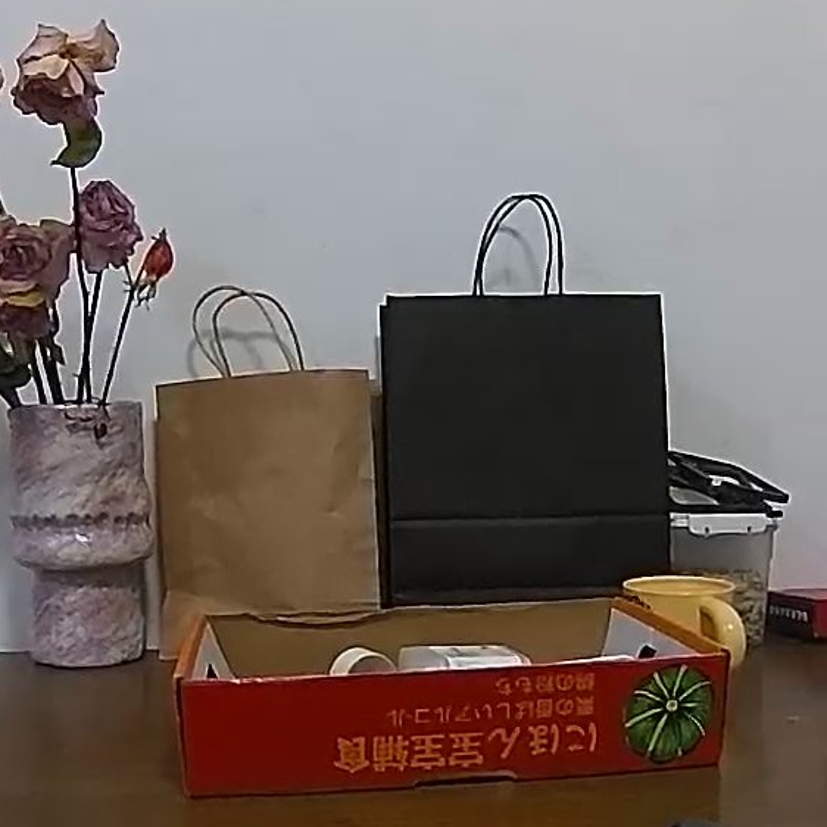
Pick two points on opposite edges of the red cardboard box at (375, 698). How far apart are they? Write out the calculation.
True size ≈ 32.4 cm
Endpoints: (177, 708), (726, 683)
Apparent size = √((726 - 177)² + (708 - 683)²) = 550 px
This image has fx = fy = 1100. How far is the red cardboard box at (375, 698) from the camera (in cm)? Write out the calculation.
Distance = focal length × true size / apparent size = 1100 × 32.4 / 550 = 64.8 cm
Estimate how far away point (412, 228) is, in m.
1.042
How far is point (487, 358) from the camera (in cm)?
95.1
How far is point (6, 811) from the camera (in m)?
0.609
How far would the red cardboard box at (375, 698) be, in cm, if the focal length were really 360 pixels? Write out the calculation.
Distance = focal length × true size / apparent size = 360 × 32.4 / 550 = 21.2 cm
